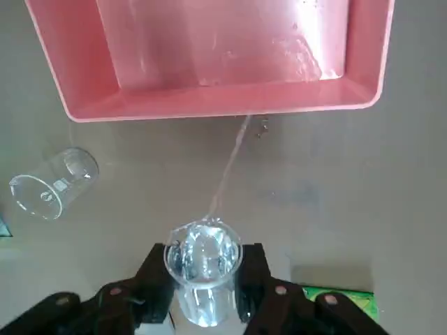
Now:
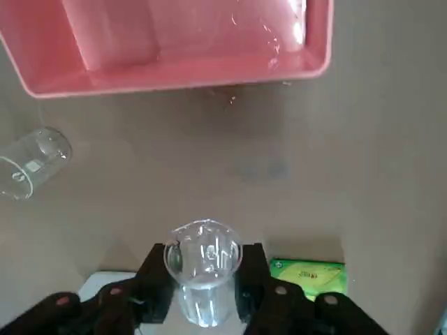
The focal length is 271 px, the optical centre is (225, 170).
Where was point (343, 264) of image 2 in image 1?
[372, 293]
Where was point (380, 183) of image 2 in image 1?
[415, 213]
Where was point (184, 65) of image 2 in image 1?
[222, 93]
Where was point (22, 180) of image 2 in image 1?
[49, 200]
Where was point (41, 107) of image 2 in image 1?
[72, 129]
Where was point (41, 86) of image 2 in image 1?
[81, 110]
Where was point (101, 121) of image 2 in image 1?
[131, 144]
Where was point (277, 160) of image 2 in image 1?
[309, 187]
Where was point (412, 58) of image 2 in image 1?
out of view
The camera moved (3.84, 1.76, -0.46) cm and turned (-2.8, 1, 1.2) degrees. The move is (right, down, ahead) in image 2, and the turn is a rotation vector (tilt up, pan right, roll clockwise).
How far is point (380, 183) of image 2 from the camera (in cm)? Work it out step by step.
Same point in image 1: (415, 213)
Lens distortion: small
Corrected for the turn = (415, 213) rotated by (2.8, -1, -1.2) degrees = (408, 195)
Parallax in x = 408 − 380 = 28 px
Pixels from centre = 408 − 225 = 183 px
Depth = (focal length × move right − pixels from centre × move ahead) / parallax = (271 × 3.84 − 183 × (-0.46)) / 28 = (1040.64 − (-84.18)) / 28 = 1124.82 / 28 = 40.2 cm
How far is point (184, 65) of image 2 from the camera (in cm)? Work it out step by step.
Same point in image 1: (222, 93)
Lens distortion: small
Corrected for the turn = (222, 93) rotated by (2.8, -1, -1.2) degrees = (215, 79)
Parallax in x = 215 − 184 = 31 px
Pixels from centre = 215 − 225 = -10 px
Depth = (focal length × move right − pixels from centre × move ahead) / parallax = (271 × 3.84 − (-10) × (-0.46)) / 31 = (1040.64 − 4.6) / 31 = 1036.04 / 31 = 33.4 cm
